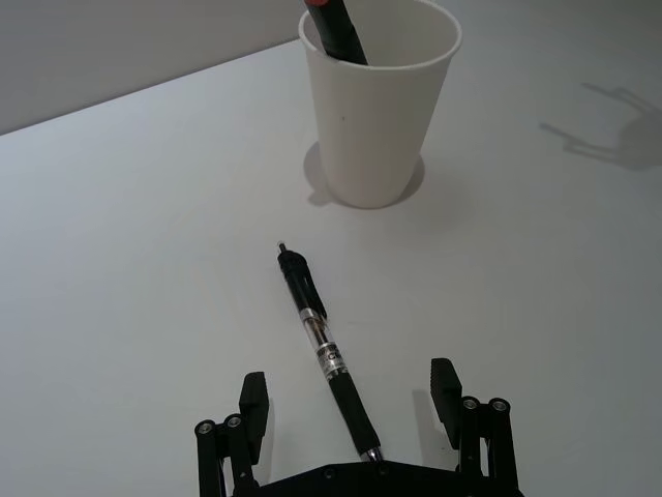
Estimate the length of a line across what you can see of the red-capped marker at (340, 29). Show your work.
Actual size ≈ 1.6 cm
Edge pixels: (320, 38), (353, 25)
Apparent size = √((353 - 320)² + (38 - 25)²) = 35 px
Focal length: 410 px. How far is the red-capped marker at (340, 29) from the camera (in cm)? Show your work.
Depth = focal length · actual size / apparent size = 410 · 1.6 / 35 = 18.7 cm
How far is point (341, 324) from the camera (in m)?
0.238
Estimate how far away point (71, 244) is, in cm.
26.5
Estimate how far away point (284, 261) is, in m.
0.250
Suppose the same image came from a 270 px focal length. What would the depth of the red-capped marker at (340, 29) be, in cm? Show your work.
Depth = focal length · actual size / apparent size = 270 · 1.6 / 35 = 12.3 cm
